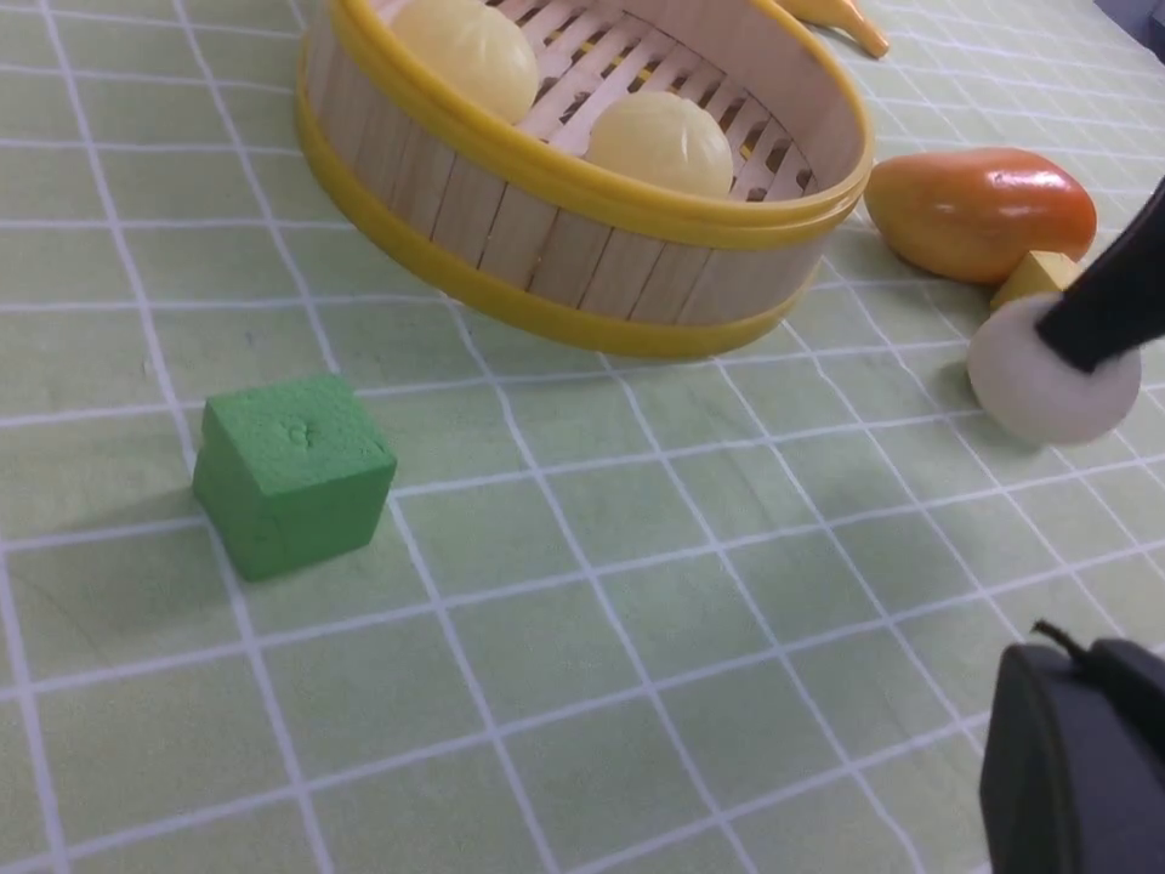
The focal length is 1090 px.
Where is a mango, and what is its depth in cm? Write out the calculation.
Pixel: (982, 213)
Edges: (875, 224), (1095, 208)
Span in pixels = √((1095 − 875)² + (224 − 208)²) = 221 px
True span ≈ 10.7 cm
Depth = focal length × true span ÷ span in pixels = 1090 × 10.7 ÷ 221 = 52.8 cm
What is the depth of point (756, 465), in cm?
40.8
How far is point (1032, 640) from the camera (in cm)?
39.7
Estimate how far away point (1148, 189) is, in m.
0.81
